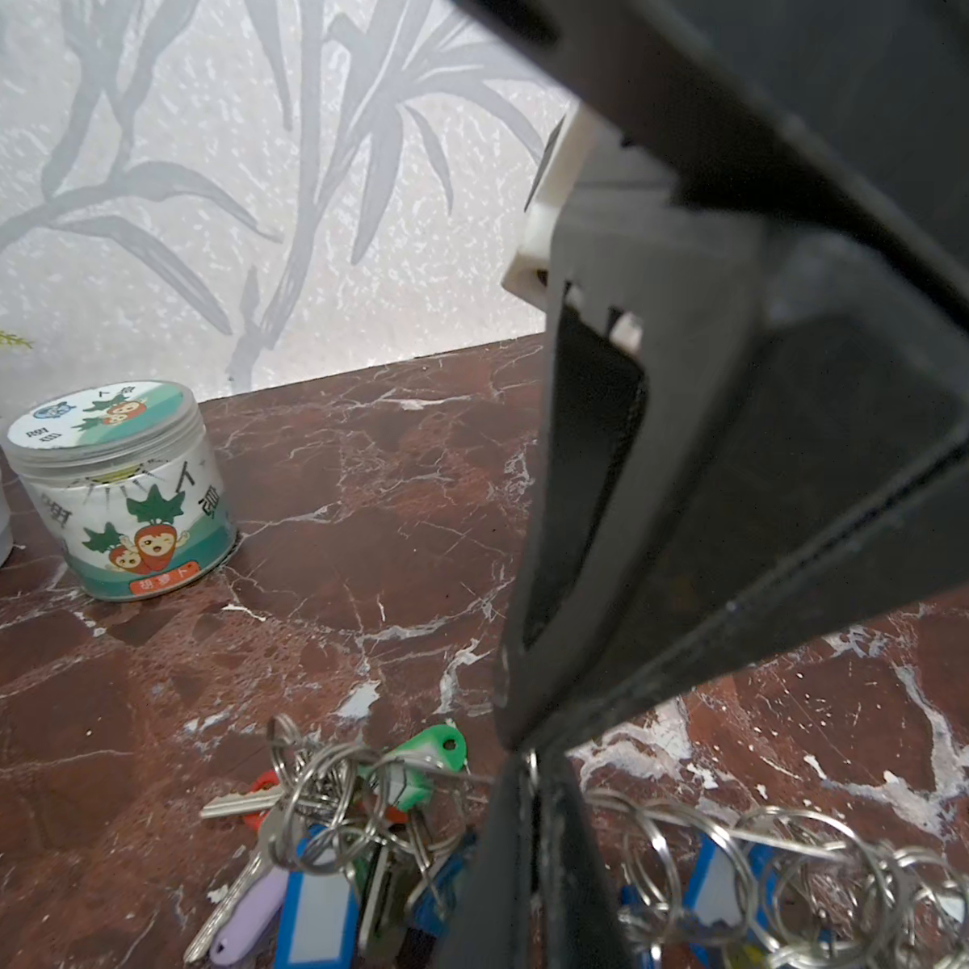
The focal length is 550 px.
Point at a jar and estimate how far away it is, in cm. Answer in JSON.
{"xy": [112, 459], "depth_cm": 26.0}
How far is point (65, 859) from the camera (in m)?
0.196
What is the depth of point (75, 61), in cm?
40.0
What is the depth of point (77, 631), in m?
0.280
